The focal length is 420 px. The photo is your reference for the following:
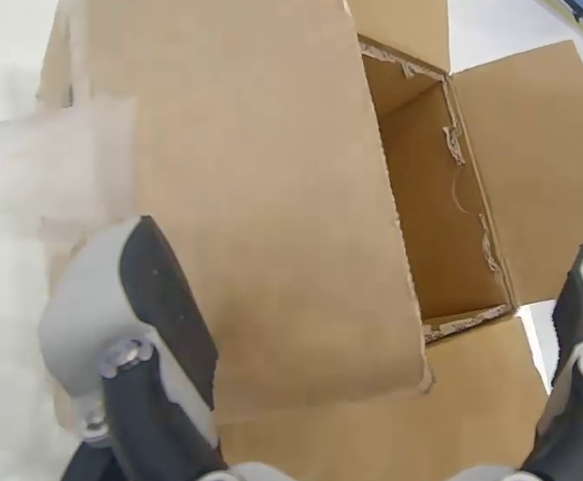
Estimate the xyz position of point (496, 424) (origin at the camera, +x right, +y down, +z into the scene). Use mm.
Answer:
(146, 134, 283)

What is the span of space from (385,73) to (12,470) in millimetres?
383

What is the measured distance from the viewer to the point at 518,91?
1.188 feet

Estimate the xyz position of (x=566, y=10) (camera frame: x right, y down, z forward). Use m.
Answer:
(2.794, -2.391, 3.730)

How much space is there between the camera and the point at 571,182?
342 mm

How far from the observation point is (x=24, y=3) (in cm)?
34.7

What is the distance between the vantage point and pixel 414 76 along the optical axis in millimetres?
365

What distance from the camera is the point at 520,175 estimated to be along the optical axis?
1.199ft

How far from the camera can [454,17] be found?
216.8cm

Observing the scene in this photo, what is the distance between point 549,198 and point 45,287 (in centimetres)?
40.9

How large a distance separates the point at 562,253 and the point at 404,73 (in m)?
0.217

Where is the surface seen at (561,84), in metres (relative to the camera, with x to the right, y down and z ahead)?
(0.248, -0.146, 0.343)

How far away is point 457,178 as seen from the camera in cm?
39.6

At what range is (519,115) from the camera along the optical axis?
36.5cm

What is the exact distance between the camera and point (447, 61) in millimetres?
374
